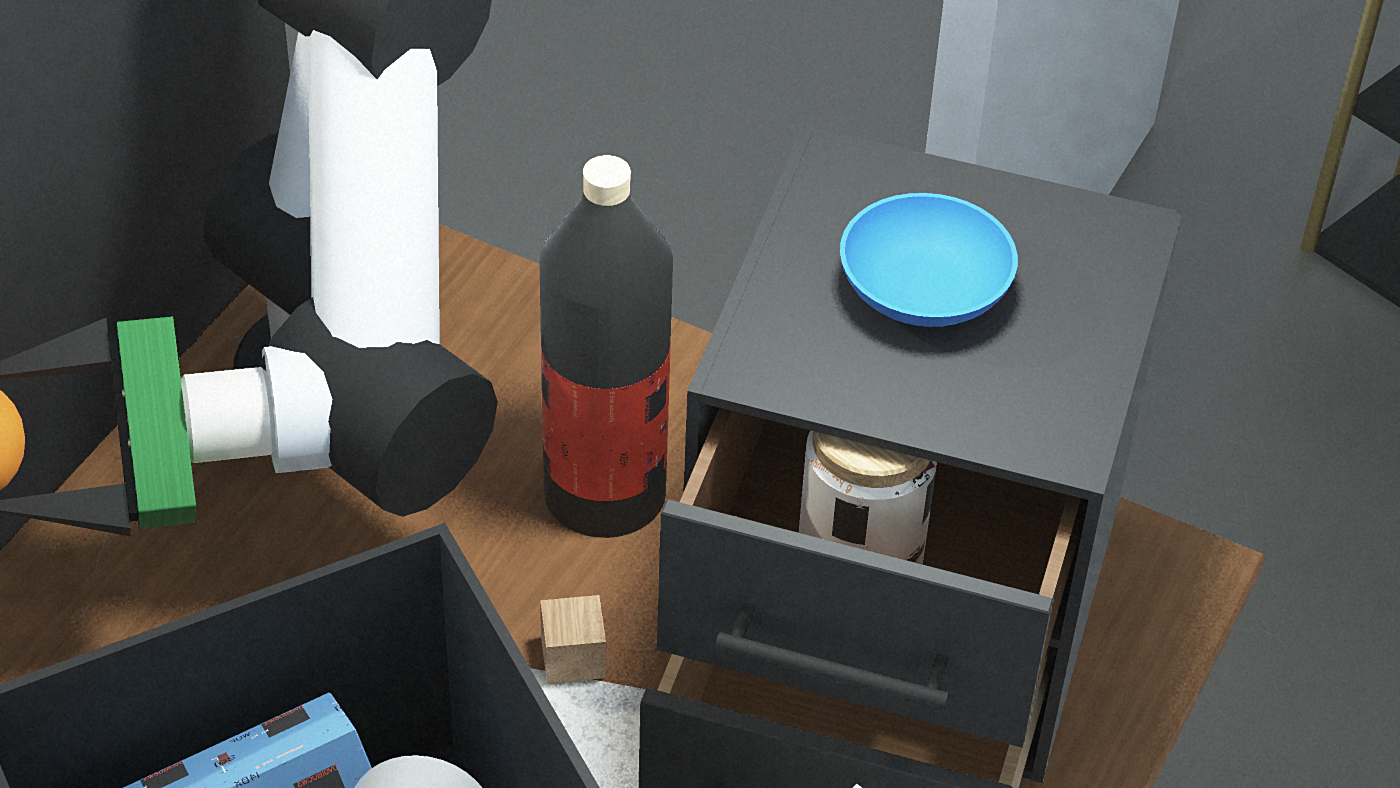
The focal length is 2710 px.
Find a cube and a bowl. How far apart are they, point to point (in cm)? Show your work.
Cube: at (573, 639), depth ≈ 180.7 cm
Bowl: at (928, 259), depth ≈ 169.8 cm
Difference across the image ≈ 33.7 cm
Depth difference = 180.7 − 169.8 = 10.9 cm
Distance = √(difference across the image² + depth difference²) = √(33.7² + 10.9²) = 35.4 cm
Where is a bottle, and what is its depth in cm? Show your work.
Position in the image: (605, 359)
Edges: (541, 347), (670, 347)
Size in pixels = 670 − 541 = 129 px
True size ≈ 8.6 cm
Distance = focal length × true size ÷ size in pixels = 2710 × 8.6 ÷ 129 = 180.7 cm
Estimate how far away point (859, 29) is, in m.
3.325
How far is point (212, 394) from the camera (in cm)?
174.2
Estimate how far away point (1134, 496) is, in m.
2.821
